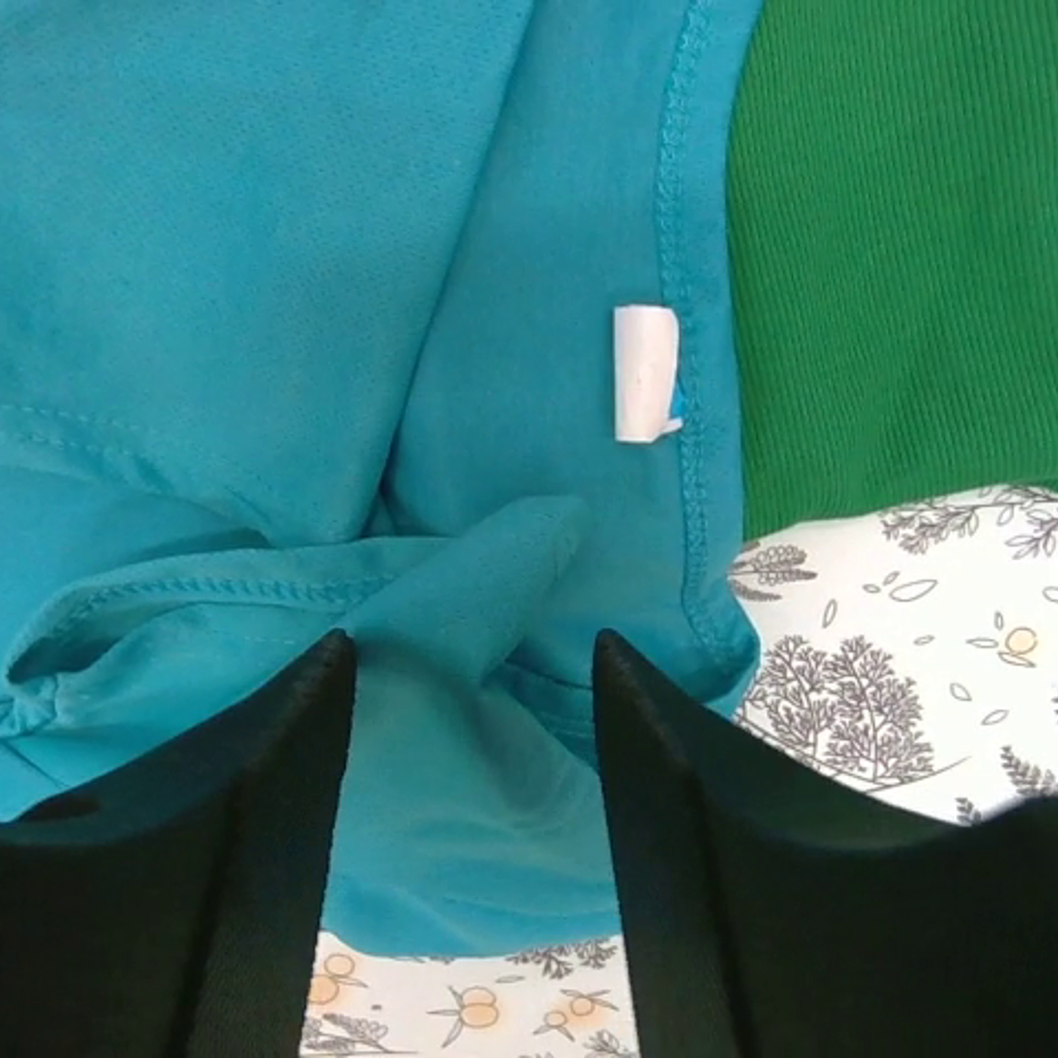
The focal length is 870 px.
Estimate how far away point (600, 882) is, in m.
0.199
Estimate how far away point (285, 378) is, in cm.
17.6
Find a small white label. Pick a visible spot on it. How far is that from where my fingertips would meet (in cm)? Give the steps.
Where the fingertips would meet: at (471, 650), depth ≈ 14.9 cm
Small white label: at (646, 375), depth ≈ 16.7 cm
Forward = object depth - fingertip depth = 16.7 - 14.9 = 1.8 cm
Right of the fingertips ≈ 3.4 cm
Down from the fingertips ≈ -5.1 cm
Total distance = √(forward² + right² + down²) = √(1.8² + 3.4² + (-5.1)²) = 6.4 cm
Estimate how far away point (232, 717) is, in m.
0.103
